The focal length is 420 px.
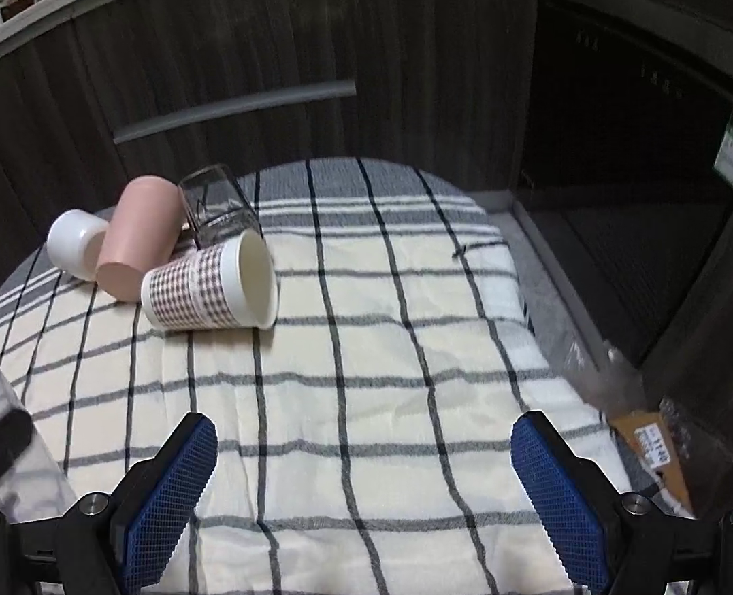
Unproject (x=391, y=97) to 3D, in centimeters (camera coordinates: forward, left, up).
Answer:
(86.5, -5.7, 45.0)

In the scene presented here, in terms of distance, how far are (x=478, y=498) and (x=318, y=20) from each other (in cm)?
86.1

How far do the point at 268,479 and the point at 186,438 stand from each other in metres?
0.162

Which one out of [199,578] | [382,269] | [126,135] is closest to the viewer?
[199,578]

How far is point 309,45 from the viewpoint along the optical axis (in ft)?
2.475

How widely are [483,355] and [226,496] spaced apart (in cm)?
19.5

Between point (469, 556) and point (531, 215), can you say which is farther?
point (531, 215)

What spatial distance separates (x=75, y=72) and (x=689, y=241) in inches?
47.37

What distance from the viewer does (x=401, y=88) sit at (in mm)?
850

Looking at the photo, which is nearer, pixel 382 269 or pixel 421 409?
pixel 421 409

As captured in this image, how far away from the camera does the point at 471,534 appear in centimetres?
20.0

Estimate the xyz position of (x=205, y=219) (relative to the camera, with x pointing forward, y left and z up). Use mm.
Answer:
(317, 130, 64)

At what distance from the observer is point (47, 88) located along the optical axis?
0.675 meters

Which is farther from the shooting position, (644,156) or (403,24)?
(403,24)

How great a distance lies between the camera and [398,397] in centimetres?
26.7

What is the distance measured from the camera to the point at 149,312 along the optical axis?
11.35 inches

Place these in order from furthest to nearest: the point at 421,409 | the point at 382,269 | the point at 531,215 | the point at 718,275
the point at 531,215, the point at 718,275, the point at 382,269, the point at 421,409

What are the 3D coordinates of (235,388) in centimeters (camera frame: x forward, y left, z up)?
(28.0, 9.2, -6.4)

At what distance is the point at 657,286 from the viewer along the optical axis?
53.6cm

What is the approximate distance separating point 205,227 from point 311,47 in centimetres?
64.8

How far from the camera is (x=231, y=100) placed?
0.820 metres

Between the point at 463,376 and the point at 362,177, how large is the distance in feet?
0.865

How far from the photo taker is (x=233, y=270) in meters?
0.268
